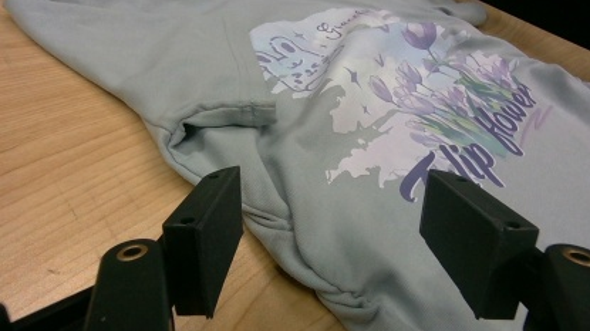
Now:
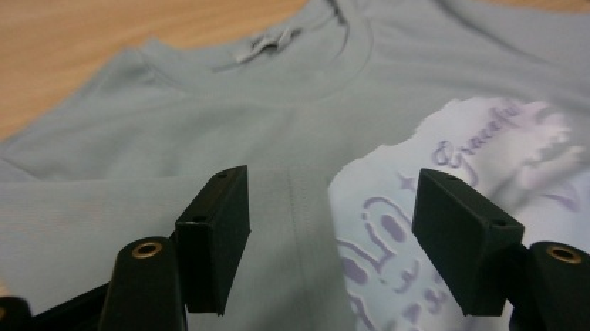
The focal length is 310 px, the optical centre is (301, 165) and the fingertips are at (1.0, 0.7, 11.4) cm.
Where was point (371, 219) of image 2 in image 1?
[275, 44]
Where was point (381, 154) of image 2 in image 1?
[284, 23]
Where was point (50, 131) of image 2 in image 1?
out of view
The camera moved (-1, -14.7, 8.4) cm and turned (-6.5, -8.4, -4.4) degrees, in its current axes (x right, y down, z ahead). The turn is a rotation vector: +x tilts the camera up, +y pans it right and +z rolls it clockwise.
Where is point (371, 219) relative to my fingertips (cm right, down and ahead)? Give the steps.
Match in image 1: (275, 44)
Lens distortion: small
With the camera's turn undone = (275, 44) rotated by (6.5, 8.4, 4.4) degrees = (332, 1)
Shift in y = 1 - 219 = -218 px
Pixels from centre = 1 - 165 = -164 px
Depth = (focal length · move down - pixels from centre · move ahead) / shift = (310 · (-14.7) - (-164) · 8.4) / (-218) = (-4557 - (-1377.6)) / (-218) = -3179.4 / (-218) = 14.6 cm
Right of the camera = (x - centre x) · depth / focal length = (371 - 301) · 14.6 / 310 = 3.3 cm
Down from the camera = (y - centre y) · depth / focal length = (219 - 165) · 14.6 / 310 = 2.5 cm
From the fingertips = (right, down, depth) - fingertips = (3.3, 2.5, 14.6) - (1.0, 0.7, 11.4) = (2.3, 1.8, 3.2) cm
If I closed now, would that point be between the fingertips? no
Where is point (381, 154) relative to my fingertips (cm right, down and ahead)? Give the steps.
Match in image 1: (284, 23)
Lens distortion: small
With the camera's turn undone = (284, 23) rotated by (6.5, 8.4, 4.4) degrees = (343, -22)
Shift in y = -22 - 154 = -176 px
Pixels from centre = -22 - 165 = -187 px
Depth = (focal length · move down - pixels from centre · move ahead) / shift = (310 · (-14.7) - (-187) · 8.4) / (-176) = (-4557 - (-1570.8)) / (-176) = -2986.2 / (-176) = 17.0 cm
Right of the camera = (x - centre x) · depth / focal length = (381 - 301) · 17.0 / 310 = 4.4 cm
Down from the camera = (y - centre y) · depth / focal length = (154 - 165) · 17.0 / 310 = -0.6 cm
From the fingertips = (right, down, depth) - fingertips = (4.4, -0.6, 17.0) - (1.0, 0.7, 11.4) = (3.4, -1.3, 5.6) cm
If I closed now, would that point be between the fingertips? no
